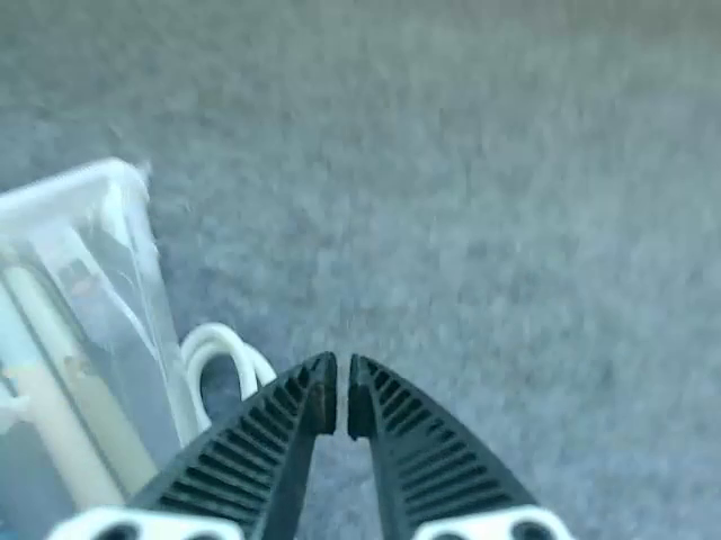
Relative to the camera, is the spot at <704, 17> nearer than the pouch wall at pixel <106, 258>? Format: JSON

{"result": false}

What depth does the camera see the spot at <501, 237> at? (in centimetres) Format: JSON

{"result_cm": 22.8}

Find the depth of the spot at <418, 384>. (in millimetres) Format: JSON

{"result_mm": 192}

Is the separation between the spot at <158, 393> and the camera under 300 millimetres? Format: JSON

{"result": true}

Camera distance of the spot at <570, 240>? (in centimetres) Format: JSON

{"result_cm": 22.8}

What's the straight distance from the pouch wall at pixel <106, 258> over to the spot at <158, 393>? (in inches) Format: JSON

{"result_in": 2.7}

